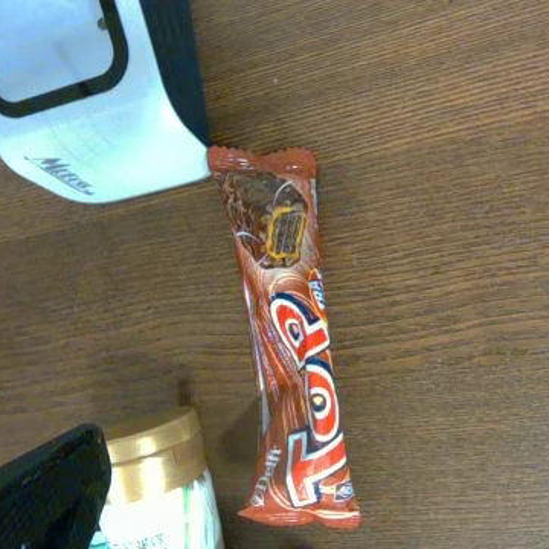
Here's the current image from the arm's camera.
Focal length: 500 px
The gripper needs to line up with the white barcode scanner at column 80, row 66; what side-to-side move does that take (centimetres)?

Left 11.4 cm.

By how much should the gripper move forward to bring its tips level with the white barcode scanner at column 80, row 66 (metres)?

Around 0.152 m.

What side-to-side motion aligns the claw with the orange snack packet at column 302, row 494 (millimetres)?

Left 19 mm.

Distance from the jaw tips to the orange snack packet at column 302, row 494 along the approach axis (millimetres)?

Around 74 mm.

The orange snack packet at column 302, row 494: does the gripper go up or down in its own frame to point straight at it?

Down.

